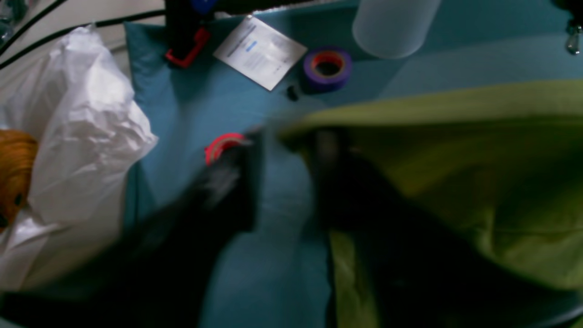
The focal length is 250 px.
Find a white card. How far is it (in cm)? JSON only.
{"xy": [258, 50], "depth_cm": 30.4}
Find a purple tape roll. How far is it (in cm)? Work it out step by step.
Position in the image: (326, 60)
Edge pixels: (304, 73), (352, 64)
Apparent size = sqrt((352 - 304)^2 + (73 - 64)^2) = 49 px
Actual size: about 5.3 cm
Distance from the camera = focal length * actual size / apparent size = 250 * 5.3 / 49 = 27.0 cm
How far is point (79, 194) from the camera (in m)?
0.197
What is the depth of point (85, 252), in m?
0.234
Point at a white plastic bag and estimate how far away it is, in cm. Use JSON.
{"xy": [71, 106], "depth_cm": 18.6}
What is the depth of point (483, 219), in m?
0.202
